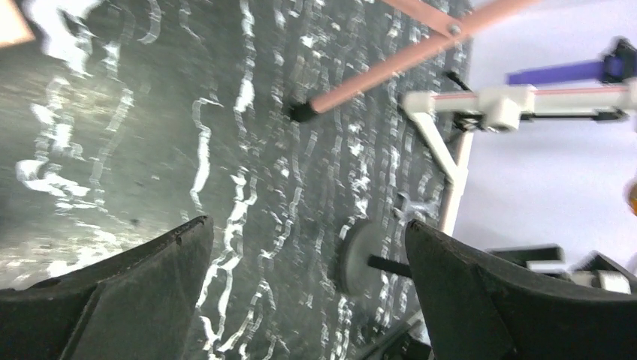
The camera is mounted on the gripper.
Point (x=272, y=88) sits 0.288 metres from the camera.
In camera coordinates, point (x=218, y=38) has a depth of 0.238 metres.
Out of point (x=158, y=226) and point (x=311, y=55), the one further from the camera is point (x=311, y=55).
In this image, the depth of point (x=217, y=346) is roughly 0.277 metres.
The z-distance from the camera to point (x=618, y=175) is 0.672 metres.
